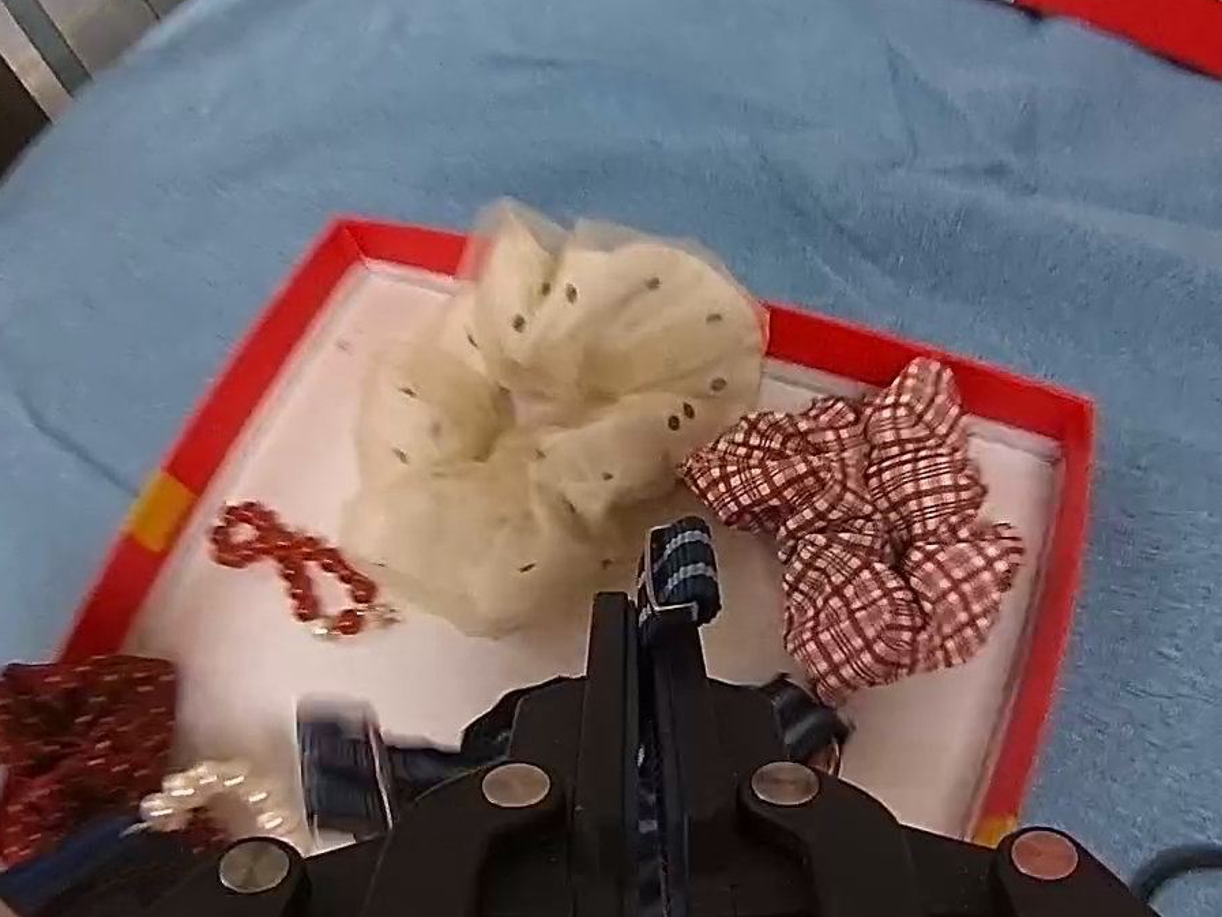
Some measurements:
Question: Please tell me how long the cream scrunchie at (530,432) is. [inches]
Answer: I'd put the cream scrunchie at (530,432) at 4.7 in.

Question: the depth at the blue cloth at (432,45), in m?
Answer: 0.397 m or so.

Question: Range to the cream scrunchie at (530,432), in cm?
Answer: That's 21.5 cm.

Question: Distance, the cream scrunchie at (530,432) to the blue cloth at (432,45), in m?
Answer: I get 0.275 m.

